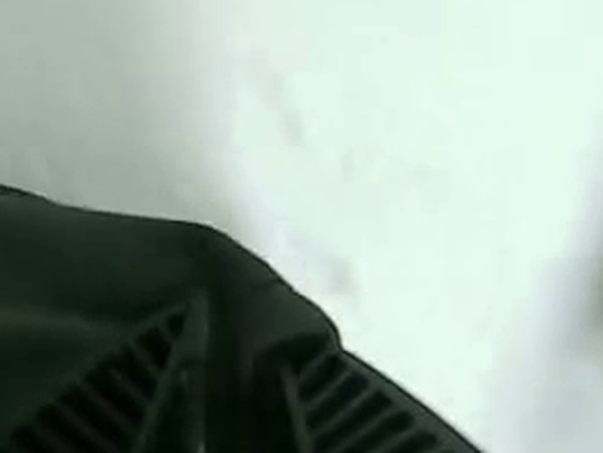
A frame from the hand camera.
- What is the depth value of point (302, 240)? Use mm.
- Approximately 183 mm.
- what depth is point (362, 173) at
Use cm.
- Somewhere near 17.9 cm.
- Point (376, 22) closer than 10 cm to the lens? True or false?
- False.
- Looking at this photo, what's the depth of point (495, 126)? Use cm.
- 17.7 cm.
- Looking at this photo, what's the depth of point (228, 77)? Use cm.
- About 17.4 cm from the camera.
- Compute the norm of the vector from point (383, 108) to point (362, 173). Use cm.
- Close to 1.2 cm.
